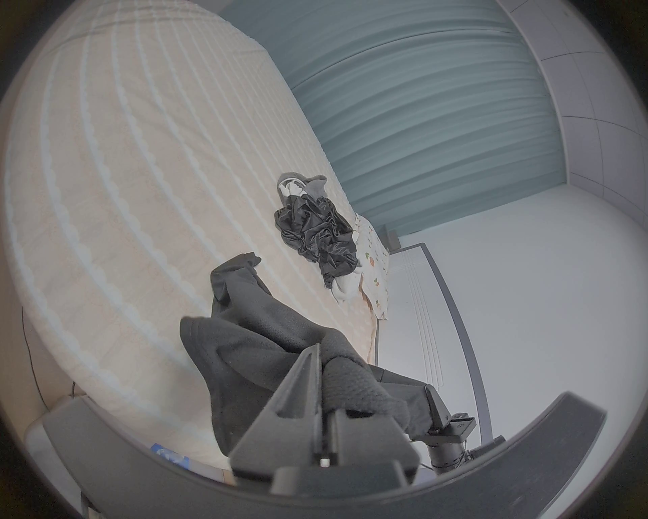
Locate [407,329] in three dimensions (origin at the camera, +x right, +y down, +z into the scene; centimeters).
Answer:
(42.6, 35.7, 80.2)

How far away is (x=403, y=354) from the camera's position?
70.3cm

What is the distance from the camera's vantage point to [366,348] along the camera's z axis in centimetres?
73.3

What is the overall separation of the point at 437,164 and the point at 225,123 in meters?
1.624

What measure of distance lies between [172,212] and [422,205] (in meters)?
1.793

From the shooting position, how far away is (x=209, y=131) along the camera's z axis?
0.288m

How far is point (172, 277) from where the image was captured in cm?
19.0

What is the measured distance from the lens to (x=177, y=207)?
21.4 centimetres

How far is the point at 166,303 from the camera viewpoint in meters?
0.173

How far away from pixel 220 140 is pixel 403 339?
101.9cm

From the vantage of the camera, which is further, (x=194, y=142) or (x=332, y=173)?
(x=332, y=173)

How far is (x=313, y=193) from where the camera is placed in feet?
1.637

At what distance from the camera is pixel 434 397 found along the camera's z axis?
0.174 m

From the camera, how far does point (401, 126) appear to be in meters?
1.165

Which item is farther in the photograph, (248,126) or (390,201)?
(390,201)

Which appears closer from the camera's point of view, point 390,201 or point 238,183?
point 238,183

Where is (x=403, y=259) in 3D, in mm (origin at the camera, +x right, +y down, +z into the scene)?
(630, -2, 1304)

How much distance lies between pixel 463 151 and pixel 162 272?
1.967 m

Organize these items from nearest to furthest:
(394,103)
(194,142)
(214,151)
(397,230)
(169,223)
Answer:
1. (169,223)
2. (194,142)
3. (214,151)
4. (394,103)
5. (397,230)

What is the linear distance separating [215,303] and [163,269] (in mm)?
88

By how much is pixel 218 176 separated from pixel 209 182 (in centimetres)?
3.2

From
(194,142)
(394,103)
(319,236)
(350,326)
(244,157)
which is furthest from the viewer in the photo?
(394,103)

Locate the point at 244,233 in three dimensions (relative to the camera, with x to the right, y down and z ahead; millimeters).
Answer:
(-158, -52, 332)
